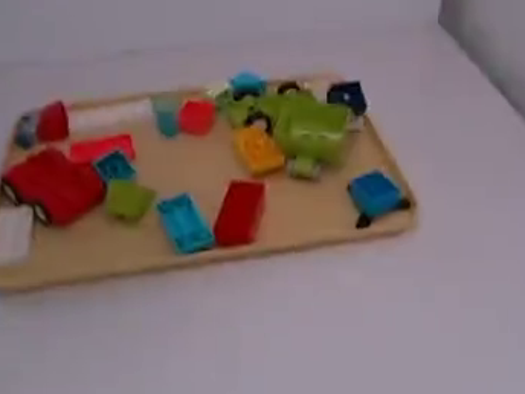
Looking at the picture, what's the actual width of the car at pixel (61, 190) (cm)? About 6.2 centimeters, judging by the image.
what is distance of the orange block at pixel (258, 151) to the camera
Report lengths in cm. About 58.2 centimeters.
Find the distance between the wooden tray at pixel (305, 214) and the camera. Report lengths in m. Looks like 0.538 meters.
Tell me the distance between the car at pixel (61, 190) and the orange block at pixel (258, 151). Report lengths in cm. Looks like 18.5 centimeters.
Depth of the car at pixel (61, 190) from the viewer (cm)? About 53.3 centimeters from the camera.
